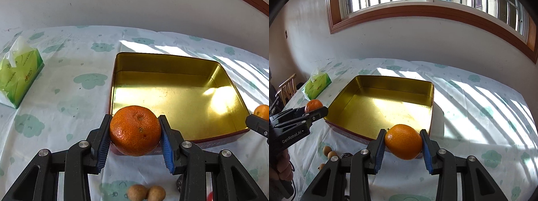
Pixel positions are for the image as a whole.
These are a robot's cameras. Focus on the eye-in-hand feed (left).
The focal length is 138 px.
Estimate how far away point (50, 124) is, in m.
0.189
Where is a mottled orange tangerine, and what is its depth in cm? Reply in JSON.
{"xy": [135, 130], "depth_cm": 9.1}
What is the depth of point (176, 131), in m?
0.096
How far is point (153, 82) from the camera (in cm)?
27.9
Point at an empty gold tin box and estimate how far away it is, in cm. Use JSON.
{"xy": [178, 96], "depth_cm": 25.8}
